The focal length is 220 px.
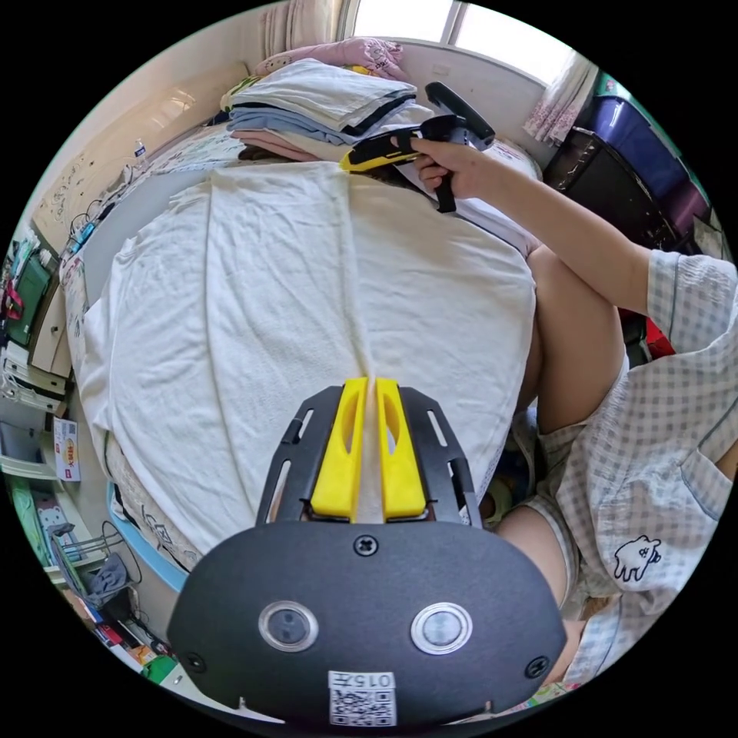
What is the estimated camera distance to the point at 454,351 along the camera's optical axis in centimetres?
26.8

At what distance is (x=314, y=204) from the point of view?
0.312m

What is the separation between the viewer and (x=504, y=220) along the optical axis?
34.8 centimetres

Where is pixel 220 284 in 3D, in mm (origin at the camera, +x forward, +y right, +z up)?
(262, -229, 137)

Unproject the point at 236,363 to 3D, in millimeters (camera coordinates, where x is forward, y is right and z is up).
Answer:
(234, -165, 14)

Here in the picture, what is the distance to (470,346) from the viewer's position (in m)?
0.273

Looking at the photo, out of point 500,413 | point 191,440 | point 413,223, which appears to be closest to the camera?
point 191,440

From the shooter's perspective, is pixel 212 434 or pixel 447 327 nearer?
pixel 212 434

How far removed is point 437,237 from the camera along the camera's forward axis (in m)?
0.320

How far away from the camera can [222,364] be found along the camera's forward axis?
23.1 cm

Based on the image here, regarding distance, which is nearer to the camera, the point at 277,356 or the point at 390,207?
the point at 277,356

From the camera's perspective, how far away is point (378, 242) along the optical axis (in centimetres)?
30.3

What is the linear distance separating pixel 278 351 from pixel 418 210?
359mm

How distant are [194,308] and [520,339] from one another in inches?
19.92

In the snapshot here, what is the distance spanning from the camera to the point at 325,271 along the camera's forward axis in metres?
0.278

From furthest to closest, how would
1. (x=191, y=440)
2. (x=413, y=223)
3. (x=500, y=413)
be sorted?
(x=413, y=223) > (x=500, y=413) > (x=191, y=440)

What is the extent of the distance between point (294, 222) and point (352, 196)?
0.425 ft

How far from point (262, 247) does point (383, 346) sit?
25.4 cm

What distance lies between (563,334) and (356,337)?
38.2cm

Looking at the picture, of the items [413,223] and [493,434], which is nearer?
[493,434]

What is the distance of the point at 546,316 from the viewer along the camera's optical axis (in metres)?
0.330

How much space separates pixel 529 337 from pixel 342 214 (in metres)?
0.380

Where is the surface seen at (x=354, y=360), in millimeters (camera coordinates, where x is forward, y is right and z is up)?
(249, -19, 17)
